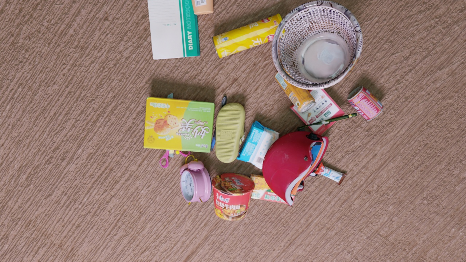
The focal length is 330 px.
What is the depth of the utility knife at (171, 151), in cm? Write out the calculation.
Edge pixels: (170, 93), (171, 157)
Real size across the view ≈ 20.8 cm
Apparent size = √((171 − 170)² + (157 − 93)²) = 64 px
Distance = focal length × real size ÷ apparent size = 330 × 20.8 ÷ 64 = 107.2 cm
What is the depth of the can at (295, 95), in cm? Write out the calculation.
Edge pixels: (277, 72), (305, 112)
Real size across the view ≈ 14.4 cm
Apparent size = √((305 − 277)² + (112 − 72)²) = 49 px
Distance = focal length × real size ÷ apparent size = 330 × 14.4 ÷ 49 = 97.0 cm
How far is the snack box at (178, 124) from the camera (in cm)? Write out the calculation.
Edge pixels: (144, 122), (213, 127)
Real size across the view ≈ 21.5 cm
Apparent size = √((213 − 144)² + (127 − 122)²) = 69 px
Distance = focal length × real size ÷ apparent size = 330 × 21.5 ÷ 69 = 102.8 cm
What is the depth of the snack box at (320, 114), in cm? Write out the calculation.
Edge pixels: (293, 105), (320, 134)
Real size across the view ≈ 12.6 cm
Apparent size = √((320 − 293)² + (134 − 105)²) = 40 px
Distance = focal length × real size ÷ apparent size = 330 × 12.6 ÷ 40 = 104.0 cm
